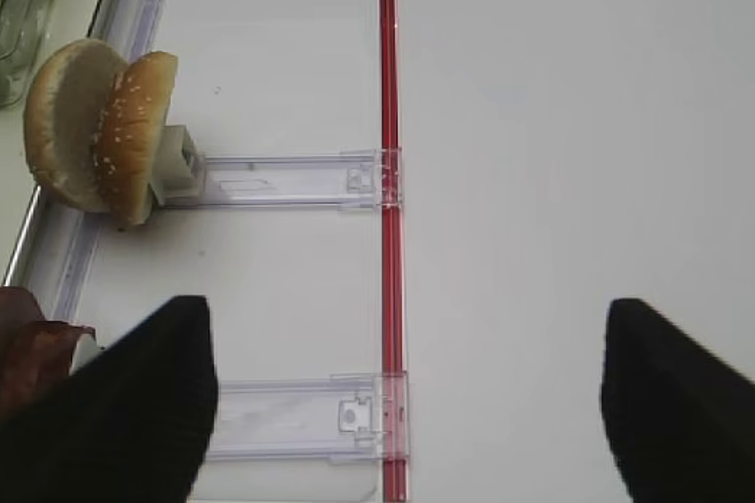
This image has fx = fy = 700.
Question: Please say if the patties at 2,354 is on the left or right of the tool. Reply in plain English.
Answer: That's left.

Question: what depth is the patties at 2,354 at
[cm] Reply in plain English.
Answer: Around 28.7 centimeters.

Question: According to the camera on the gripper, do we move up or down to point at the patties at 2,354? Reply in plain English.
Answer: Should be down.

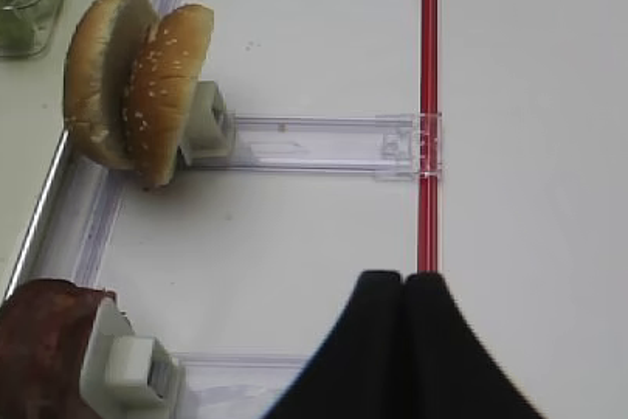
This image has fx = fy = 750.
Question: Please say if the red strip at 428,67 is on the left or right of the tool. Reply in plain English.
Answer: That's right.

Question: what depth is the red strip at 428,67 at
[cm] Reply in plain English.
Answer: Around 44.4 centimeters.

